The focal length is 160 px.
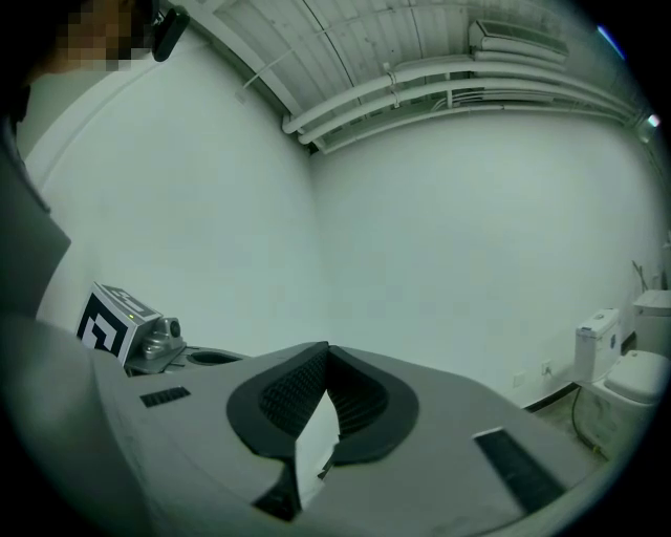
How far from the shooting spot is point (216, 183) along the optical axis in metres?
0.55

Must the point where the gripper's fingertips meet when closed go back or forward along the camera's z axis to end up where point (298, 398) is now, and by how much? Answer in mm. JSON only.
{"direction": "back", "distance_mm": 35}

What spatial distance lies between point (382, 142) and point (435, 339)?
5.196 ft

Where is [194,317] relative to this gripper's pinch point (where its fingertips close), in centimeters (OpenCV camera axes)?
(-44.1, 11.2, 29.3)

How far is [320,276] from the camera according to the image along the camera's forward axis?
1.15 meters

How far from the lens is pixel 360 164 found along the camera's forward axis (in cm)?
120.1

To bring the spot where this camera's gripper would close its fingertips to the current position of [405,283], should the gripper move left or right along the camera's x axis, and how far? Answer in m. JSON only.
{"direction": "right", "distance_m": 0.463}

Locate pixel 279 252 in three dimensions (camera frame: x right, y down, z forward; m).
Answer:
(-0.294, -0.077, 0.834)

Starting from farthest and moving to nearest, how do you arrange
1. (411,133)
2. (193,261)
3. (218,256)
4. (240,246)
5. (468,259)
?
(411,133), (468,259), (240,246), (218,256), (193,261)

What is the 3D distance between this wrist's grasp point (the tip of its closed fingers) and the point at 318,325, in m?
0.95

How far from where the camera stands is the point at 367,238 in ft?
3.59

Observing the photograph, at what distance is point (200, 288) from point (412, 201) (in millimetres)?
1259

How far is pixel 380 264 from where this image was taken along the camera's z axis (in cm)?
103.3

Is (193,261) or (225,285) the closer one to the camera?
(193,261)

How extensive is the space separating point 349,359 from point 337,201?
1.29 m

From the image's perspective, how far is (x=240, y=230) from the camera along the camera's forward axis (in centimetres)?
63.6

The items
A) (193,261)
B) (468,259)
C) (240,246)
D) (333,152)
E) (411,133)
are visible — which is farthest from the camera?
(333,152)

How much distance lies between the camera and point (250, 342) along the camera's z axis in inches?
21.96

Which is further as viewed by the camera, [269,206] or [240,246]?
[269,206]

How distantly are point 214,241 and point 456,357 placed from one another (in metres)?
1.39

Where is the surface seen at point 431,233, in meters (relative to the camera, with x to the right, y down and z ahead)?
(0.634, -0.213, 0.917)

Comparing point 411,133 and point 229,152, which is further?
point 411,133

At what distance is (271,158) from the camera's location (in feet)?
2.96

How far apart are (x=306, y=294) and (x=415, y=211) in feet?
2.98

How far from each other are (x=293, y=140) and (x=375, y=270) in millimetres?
1357

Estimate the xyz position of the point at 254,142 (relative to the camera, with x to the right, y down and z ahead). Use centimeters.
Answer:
(-49.3, -77.5, 77.5)

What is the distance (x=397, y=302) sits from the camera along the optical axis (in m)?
0.95
